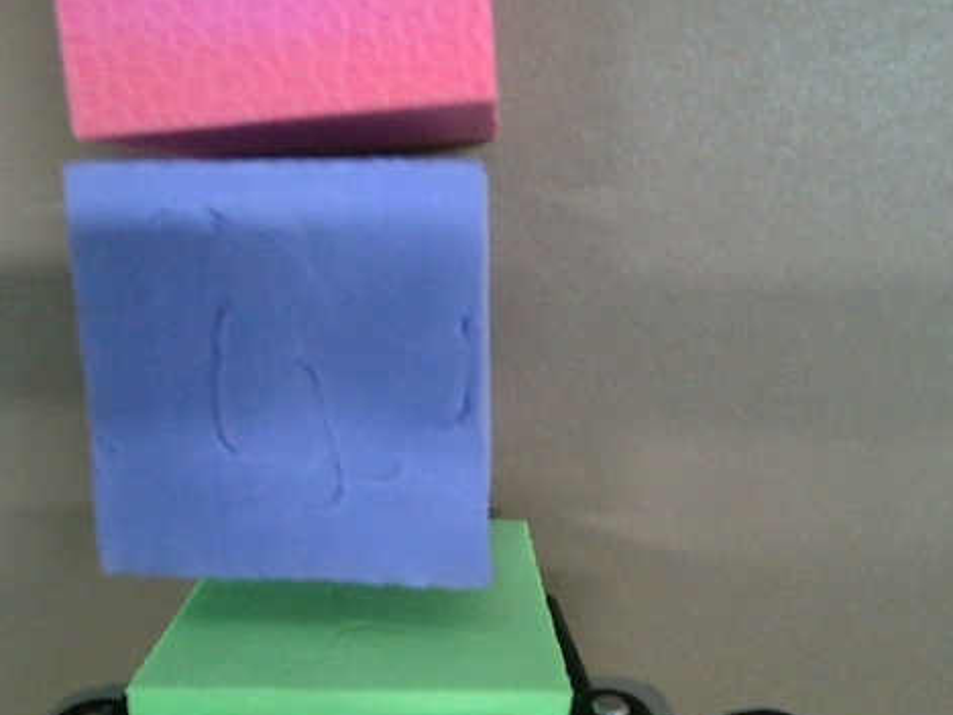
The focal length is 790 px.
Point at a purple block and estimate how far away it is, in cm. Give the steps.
Position in the image: (284, 316)
Endpoints: (276, 162), (280, 577)
Apparent size = sqrt((280 - 276)**2 + (577 - 162)**2) = 415 px
Actual size ~ 5.7 cm
Depth = focal length * actual size / apparent size = 790 * 5.7 / 415 = 10.9 cm
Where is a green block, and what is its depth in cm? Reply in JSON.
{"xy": [292, 703], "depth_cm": 10.4}
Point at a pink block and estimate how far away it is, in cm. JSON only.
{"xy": [261, 1], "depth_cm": 10.3}
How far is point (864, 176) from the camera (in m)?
0.155
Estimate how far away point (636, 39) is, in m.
0.153
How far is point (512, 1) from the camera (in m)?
0.154
